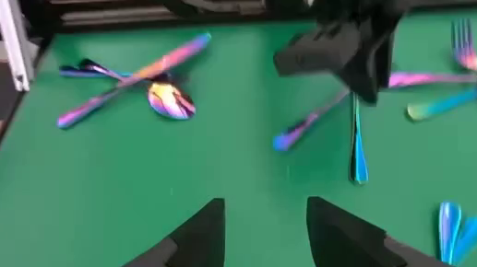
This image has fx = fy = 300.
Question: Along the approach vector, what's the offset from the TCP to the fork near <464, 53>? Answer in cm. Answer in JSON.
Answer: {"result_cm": 29.6}

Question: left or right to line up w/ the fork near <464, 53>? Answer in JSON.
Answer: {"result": "right"}

